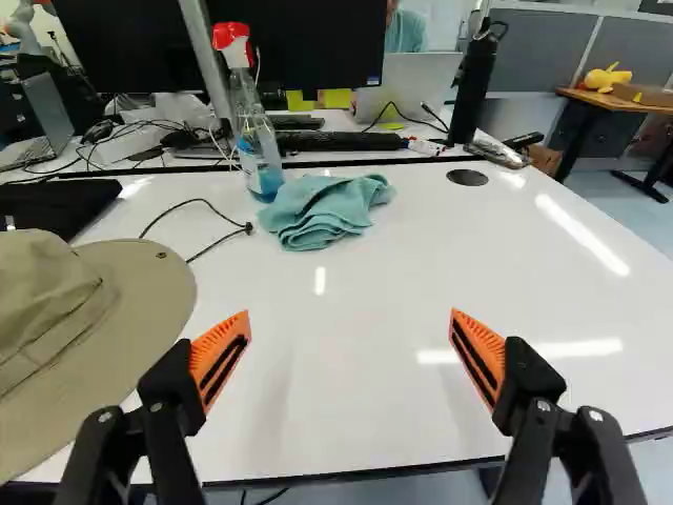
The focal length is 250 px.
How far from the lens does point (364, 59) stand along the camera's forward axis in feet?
2.11

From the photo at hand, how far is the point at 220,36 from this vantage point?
1.121 feet

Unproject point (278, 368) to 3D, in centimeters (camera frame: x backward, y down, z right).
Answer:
(-24.3, 10.5, -6.6)

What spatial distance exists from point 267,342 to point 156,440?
176mm

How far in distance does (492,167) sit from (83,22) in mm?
956

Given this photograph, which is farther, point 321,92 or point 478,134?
point 478,134

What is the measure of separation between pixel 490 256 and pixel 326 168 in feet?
1.41

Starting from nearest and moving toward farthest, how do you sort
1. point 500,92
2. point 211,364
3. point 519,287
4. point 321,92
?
point 211,364
point 519,287
point 321,92
point 500,92

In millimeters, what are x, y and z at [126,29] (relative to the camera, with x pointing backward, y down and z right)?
(-506, -491, -465)

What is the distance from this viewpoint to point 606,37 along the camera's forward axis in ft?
5.21

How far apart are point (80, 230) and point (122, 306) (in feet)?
0.94

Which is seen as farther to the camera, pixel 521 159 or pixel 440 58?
pixel 440 58

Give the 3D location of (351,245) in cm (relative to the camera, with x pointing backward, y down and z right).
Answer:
(-39.4, -2.5, 1.0)

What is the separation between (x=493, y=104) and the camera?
6.534ft

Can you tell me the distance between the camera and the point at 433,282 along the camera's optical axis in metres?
0.33

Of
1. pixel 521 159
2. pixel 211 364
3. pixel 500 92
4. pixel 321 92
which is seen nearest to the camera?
pixel 211 364

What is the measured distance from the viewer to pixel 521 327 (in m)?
0.28

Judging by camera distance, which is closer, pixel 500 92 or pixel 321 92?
pixel 321 92

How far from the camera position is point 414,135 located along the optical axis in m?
0.81

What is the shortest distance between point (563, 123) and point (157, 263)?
286.0 cm

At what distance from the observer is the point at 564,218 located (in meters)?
0.45

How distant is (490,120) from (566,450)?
2.59 meters

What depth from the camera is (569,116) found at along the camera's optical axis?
1.95 meters
